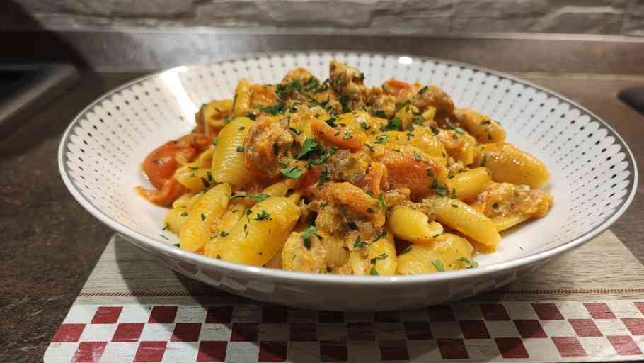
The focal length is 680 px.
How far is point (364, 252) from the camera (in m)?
0.247
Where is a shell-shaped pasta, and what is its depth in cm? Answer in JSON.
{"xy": [261, 232], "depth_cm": 24.1}
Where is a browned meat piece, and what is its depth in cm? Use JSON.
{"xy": [267, 147], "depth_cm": 26.5}
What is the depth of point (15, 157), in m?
0.368
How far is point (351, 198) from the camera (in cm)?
24.7
